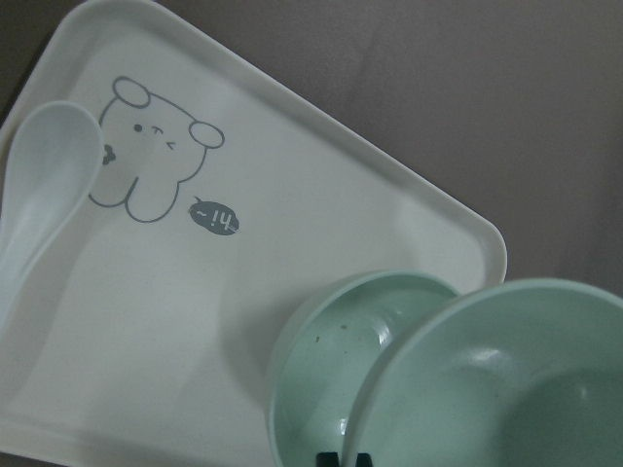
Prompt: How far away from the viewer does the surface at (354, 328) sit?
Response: 27 cm

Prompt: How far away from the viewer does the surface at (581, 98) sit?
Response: 36 cm

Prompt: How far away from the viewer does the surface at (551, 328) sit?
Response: 19 cm

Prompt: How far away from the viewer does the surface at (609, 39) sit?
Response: 36 cm

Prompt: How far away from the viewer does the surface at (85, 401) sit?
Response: 23 cm

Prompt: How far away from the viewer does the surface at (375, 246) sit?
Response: 29 cm

